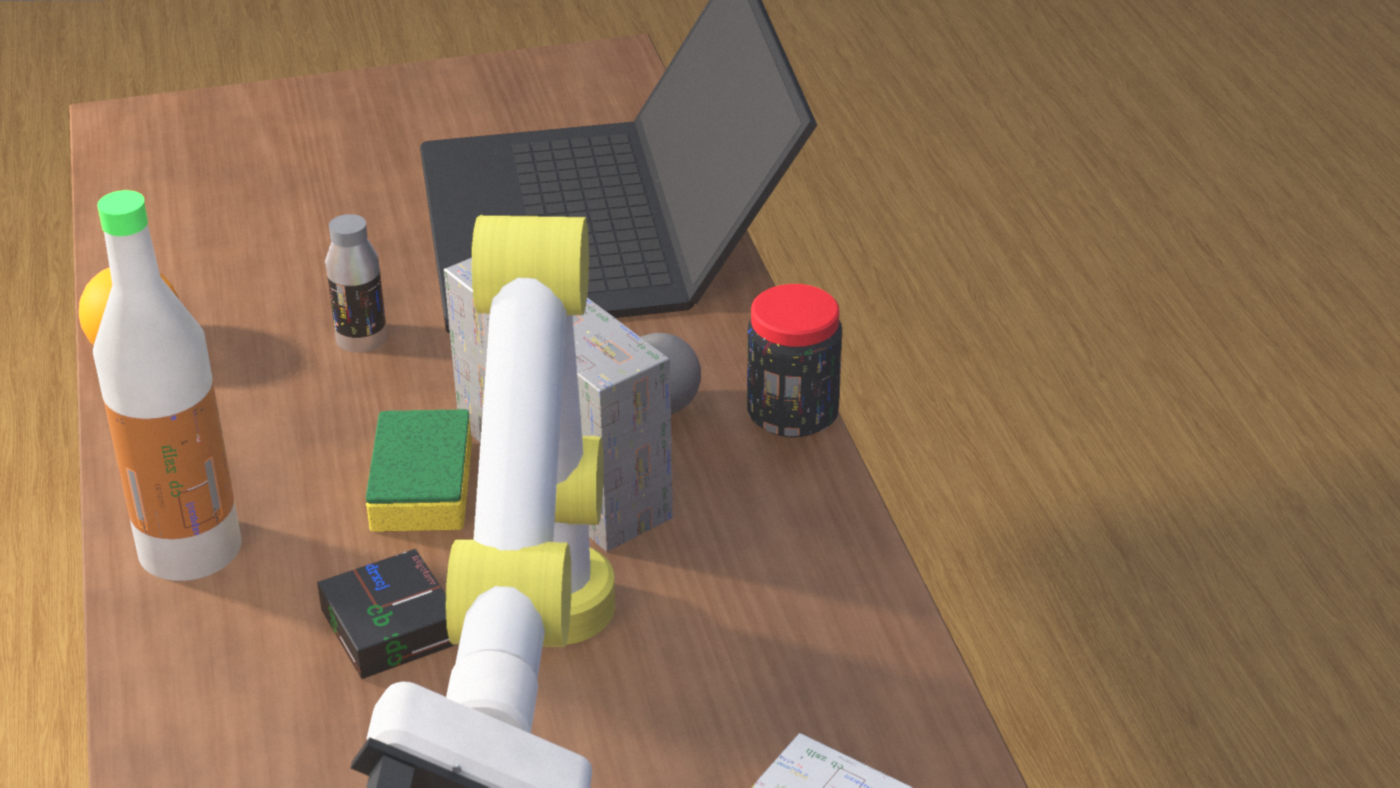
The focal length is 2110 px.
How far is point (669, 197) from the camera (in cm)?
192.0
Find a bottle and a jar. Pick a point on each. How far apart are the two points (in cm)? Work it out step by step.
Bottle: at (355, 286), depth ≈ 173.3 cm
Jar: at (794, 360), depth ≈ 162.3 cm
Offset across the image ≈ 36.1 cm
Depth offset = 173.3 − 162.3 = 11.0 cm
Total distance = √(offset across the image² + depth offset²) = √(36.1² + 11.0²) = 37.7 cm
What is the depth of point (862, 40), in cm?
411.5
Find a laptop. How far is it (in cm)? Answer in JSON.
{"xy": [643, 170], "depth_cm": 198.3}
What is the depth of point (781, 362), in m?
1.627
